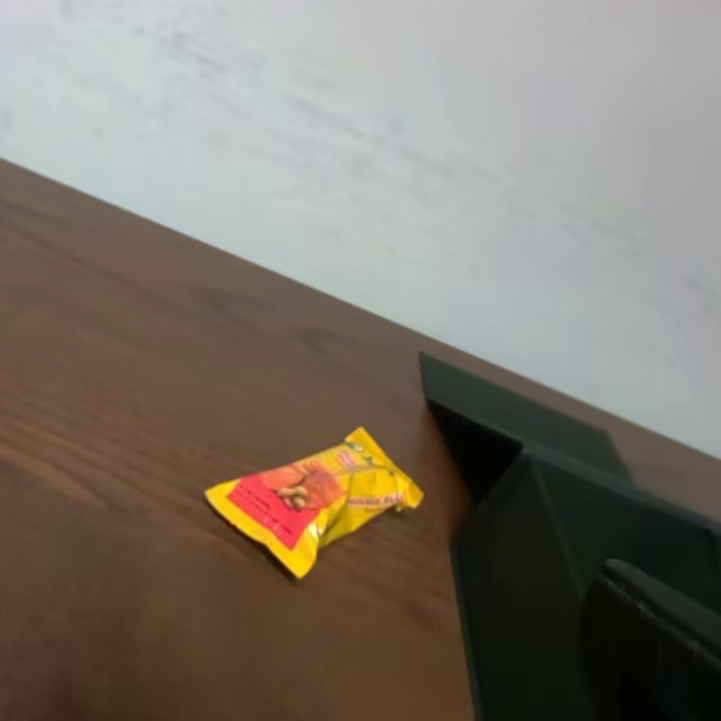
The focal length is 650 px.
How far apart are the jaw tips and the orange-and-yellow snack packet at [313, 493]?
24.1 centimeters
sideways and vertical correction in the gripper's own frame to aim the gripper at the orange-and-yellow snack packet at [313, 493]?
right by 1.8 centimeters / down by 13.5 centimeters
